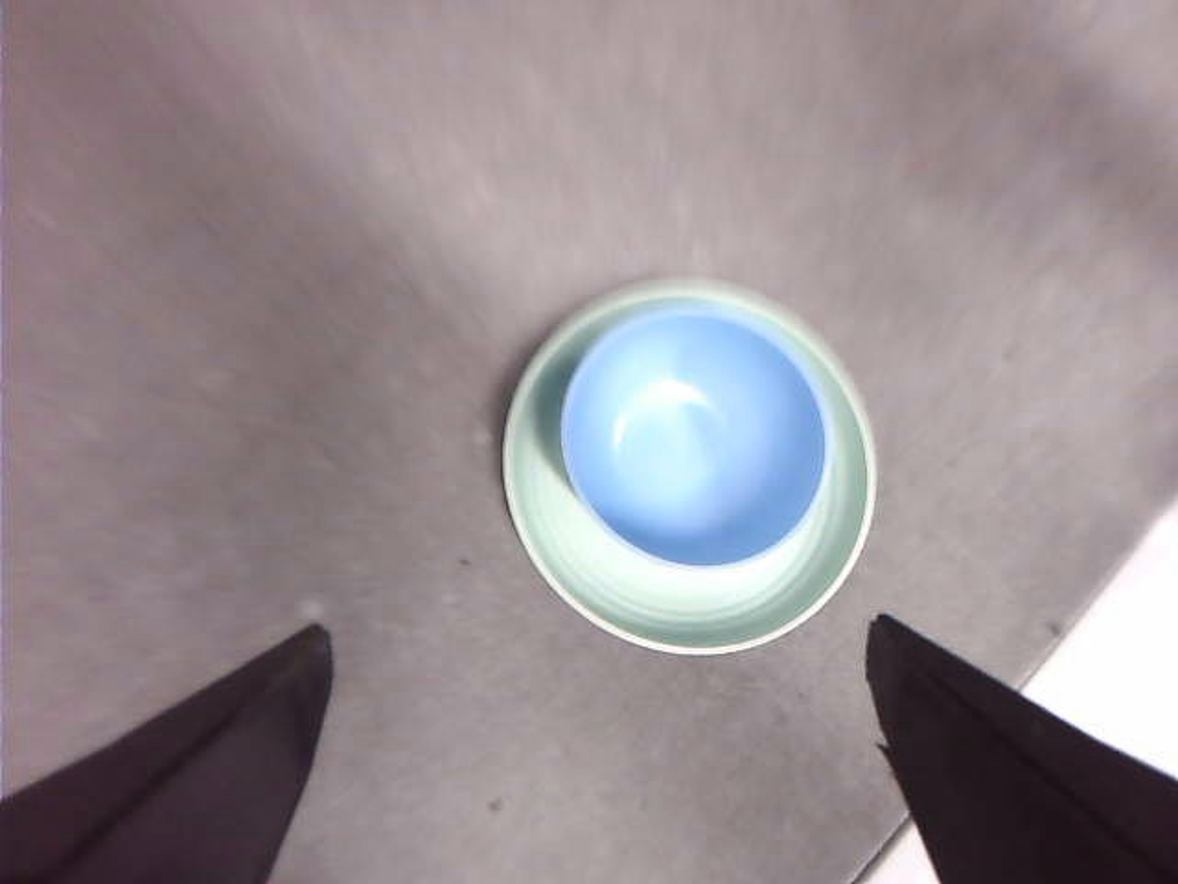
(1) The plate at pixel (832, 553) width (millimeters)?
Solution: 208
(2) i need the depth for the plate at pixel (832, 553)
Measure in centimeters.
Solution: 46.1
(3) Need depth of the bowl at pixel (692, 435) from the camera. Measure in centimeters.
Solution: 46.4
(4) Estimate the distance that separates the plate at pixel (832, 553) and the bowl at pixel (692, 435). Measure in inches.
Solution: 4.0
